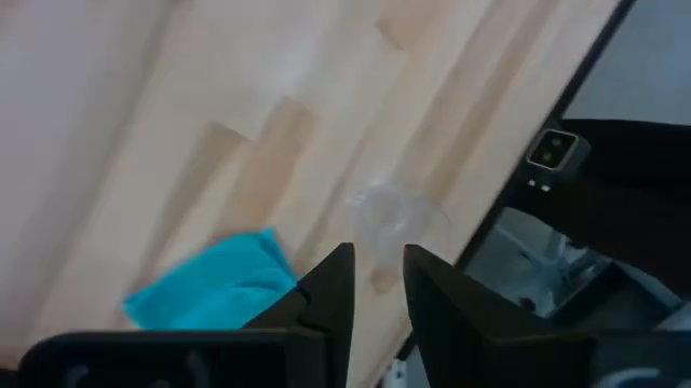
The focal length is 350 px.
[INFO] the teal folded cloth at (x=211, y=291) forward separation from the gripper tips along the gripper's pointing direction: 0.186 metres
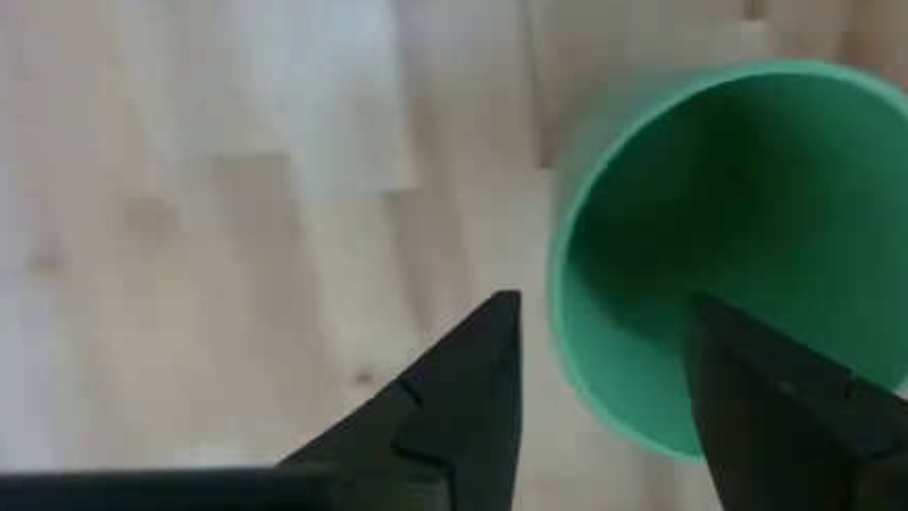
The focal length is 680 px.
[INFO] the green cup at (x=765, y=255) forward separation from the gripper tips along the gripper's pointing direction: 0.094 metres
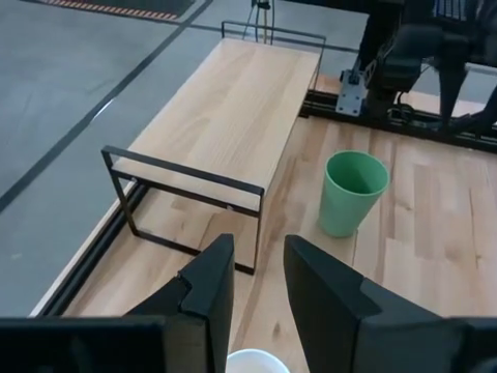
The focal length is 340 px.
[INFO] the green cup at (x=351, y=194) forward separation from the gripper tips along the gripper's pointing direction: 0.317 metres
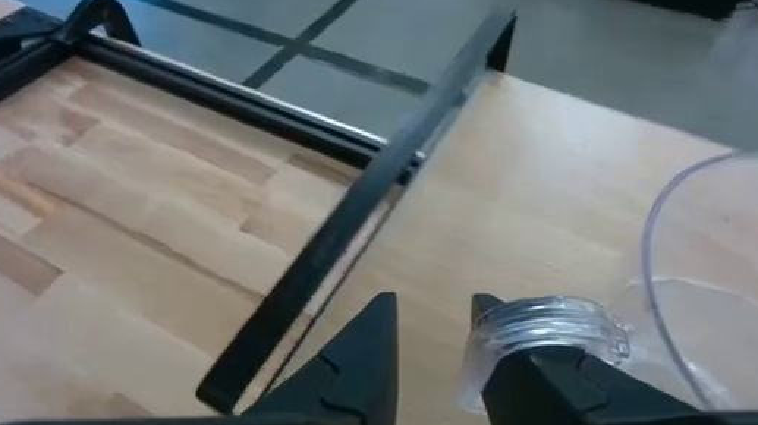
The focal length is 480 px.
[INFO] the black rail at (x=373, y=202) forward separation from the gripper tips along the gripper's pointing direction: 0.049 metres
